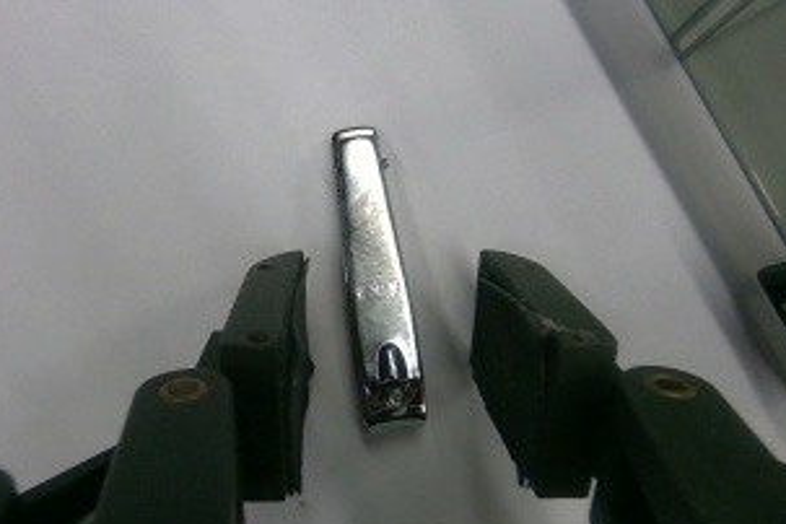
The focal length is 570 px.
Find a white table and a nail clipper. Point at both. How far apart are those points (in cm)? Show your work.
White table: pixel (37, 156), depth ≈ 11.2 cm
Nail clipper: pixel (380, 278), depth ≈ 10.7 cm
Gap in the image plane ≈ 7.2 cm
Depth gap = 11.2 - 10.7 = 0.5 cm
Distance = sqrt(gap in the image plane^2 + depth gap^2) = sqrt(7.2^2 + 0.5^2) = 7.2 cm
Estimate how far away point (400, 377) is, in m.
0.104
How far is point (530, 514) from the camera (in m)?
0.109
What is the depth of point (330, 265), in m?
0.111
